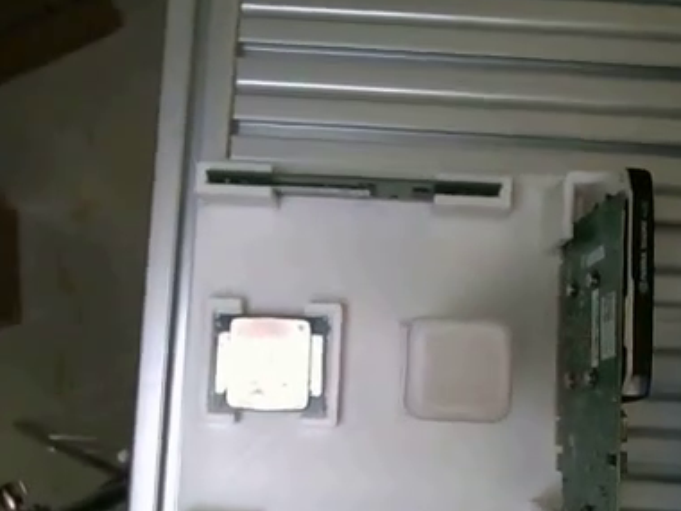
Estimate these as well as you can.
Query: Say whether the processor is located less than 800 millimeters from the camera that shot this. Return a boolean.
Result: true
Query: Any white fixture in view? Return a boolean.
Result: true
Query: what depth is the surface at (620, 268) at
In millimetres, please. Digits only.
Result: 265
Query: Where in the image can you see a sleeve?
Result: can't see any sleeve
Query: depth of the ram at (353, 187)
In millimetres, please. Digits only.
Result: 332
